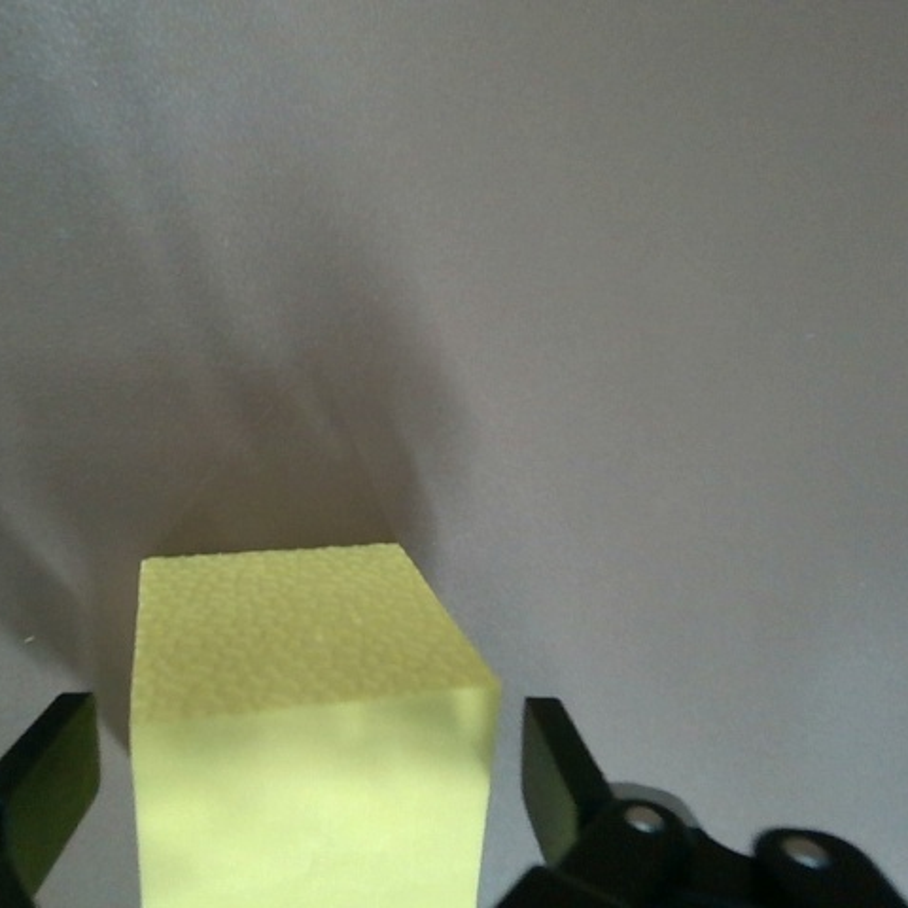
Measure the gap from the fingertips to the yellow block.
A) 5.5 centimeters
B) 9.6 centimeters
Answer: A) 5.5 centimeters
